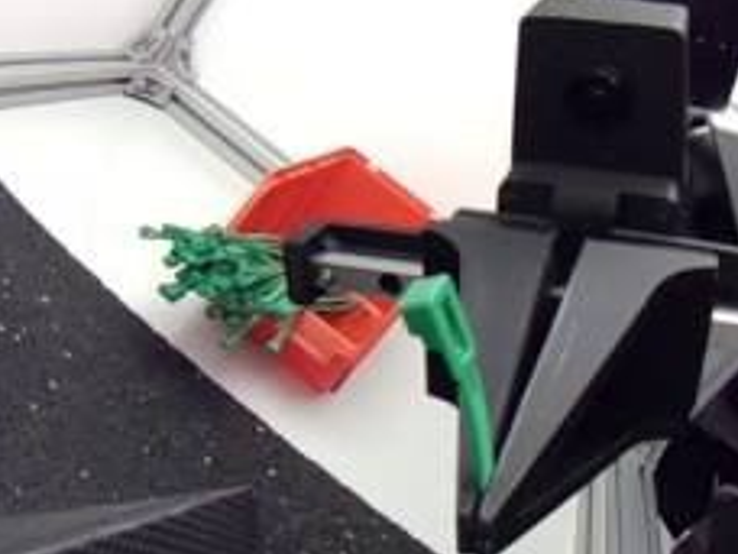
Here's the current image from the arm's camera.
- distance from camera to the point at (x=661, y=357)?
(A) 238 mm
(B) 112 mm
(C) 164 mm
(D) 77 mm
- (C)
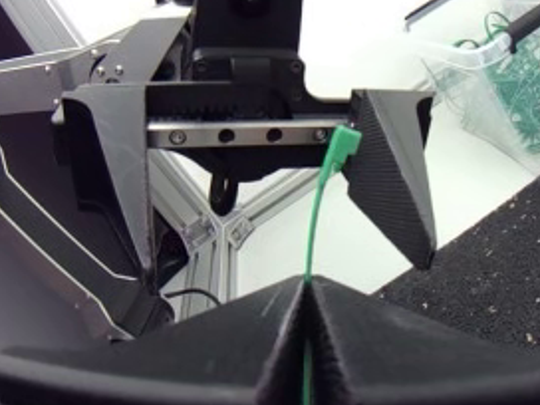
- distance from camera to the point at (x=465, y=0)?
(A) 1259 mm
(B) 580 mm
(C) 2735 mm
(D) 267 mm
- (B)
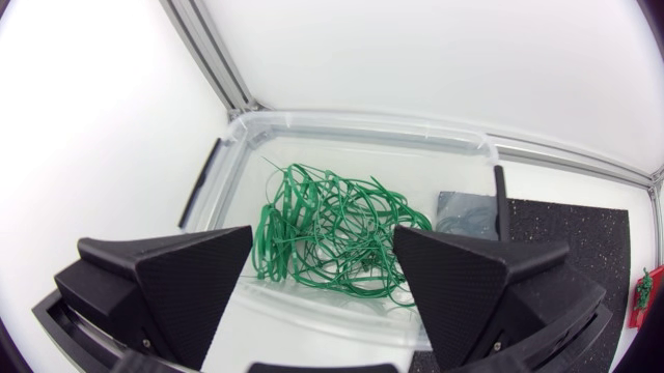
- distance from camera to the point at (x=493, y=19)?
(A) 463 mm
(B) 296 mm
(C) 190 mm
- (C)
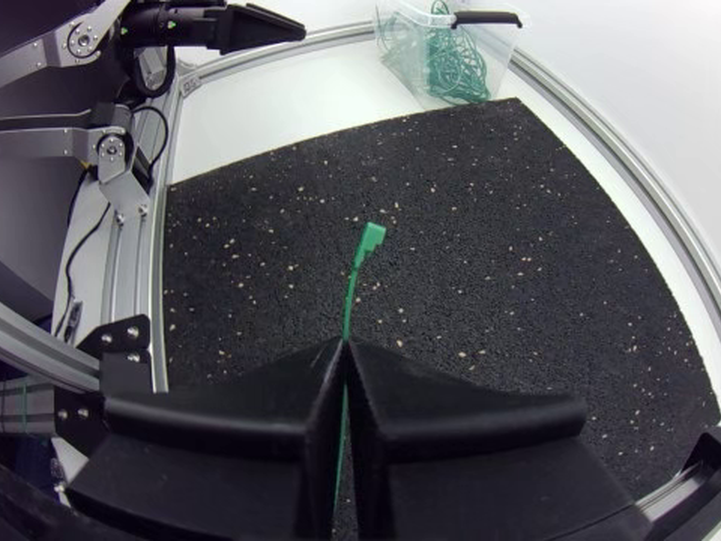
- distance from camera to the point at (x=597, y=38)?
(A) 206 mm
(B) 115 mm
(C) 368 mm
- (C)
